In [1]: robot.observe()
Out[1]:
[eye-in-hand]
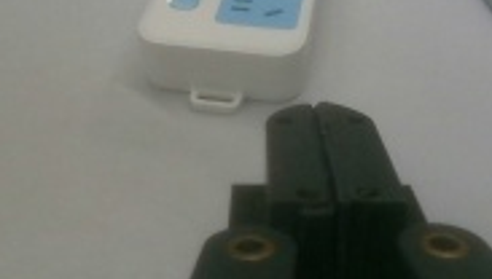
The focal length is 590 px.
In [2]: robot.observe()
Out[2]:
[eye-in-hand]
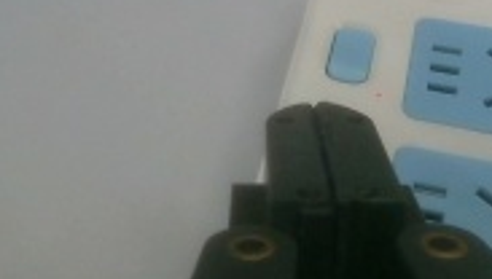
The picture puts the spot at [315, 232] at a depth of 7.9 cm.
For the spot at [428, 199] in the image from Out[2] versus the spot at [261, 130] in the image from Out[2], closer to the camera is the spot at [428, 199] in the image from Out[2].
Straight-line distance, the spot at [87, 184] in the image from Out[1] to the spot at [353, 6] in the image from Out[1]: 15.8 cm.
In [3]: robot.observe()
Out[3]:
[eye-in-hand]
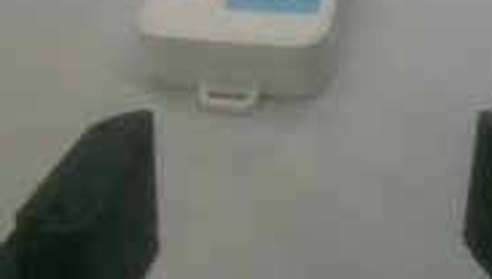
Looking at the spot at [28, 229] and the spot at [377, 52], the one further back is the spot at [377, 52].
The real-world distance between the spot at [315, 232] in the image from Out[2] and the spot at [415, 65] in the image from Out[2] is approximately 9.0 cm.
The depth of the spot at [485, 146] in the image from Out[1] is 23.4 cm.
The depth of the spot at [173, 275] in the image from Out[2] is 16.4 cm.
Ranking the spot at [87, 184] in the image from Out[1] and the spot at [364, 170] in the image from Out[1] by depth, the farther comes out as the spot at [87, 184] in the image from Out[1].
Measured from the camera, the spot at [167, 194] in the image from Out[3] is 20.0 cm away.
